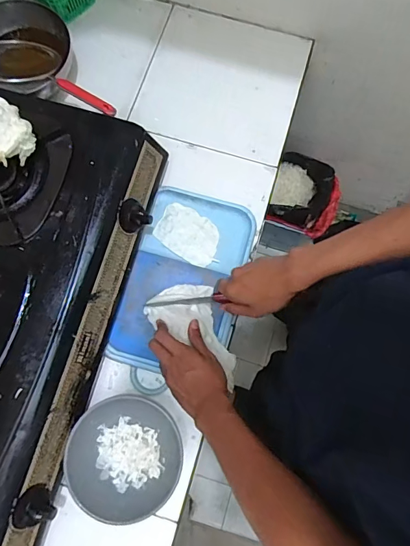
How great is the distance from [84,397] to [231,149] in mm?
485

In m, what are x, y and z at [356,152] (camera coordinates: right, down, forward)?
(0.433, -0.345, 1.153)

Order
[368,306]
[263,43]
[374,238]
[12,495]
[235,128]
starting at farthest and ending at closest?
[263,43], [235,128], [12,495], [374,238], [368,306]

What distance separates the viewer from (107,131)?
0.64 meters

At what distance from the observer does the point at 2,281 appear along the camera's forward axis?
1.932ft

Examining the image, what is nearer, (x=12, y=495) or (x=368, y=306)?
(x=368, y=306)

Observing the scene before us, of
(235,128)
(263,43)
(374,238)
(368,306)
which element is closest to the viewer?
(368,306)

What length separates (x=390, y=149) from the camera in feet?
3.61

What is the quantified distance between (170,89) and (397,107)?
0.56m

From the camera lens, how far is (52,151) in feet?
2.01

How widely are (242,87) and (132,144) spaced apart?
0.891 ft

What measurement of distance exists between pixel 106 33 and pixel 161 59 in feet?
0.42

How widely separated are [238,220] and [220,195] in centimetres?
6.6

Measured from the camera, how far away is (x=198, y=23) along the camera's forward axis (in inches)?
32.51

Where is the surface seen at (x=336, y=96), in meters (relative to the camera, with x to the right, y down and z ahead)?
(0.316, -0.425, 0.963)

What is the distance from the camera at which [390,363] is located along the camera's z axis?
35.7cm

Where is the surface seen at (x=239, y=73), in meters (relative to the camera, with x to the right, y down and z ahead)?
(0.065, -0.382, 0.766)

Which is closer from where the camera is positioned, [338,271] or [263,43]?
[338,271]

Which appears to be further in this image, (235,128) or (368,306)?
(235,128)

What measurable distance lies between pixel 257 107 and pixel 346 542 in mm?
667

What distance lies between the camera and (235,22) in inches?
31.79

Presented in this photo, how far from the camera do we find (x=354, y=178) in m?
1.27

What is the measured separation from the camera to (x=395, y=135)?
1046 mm
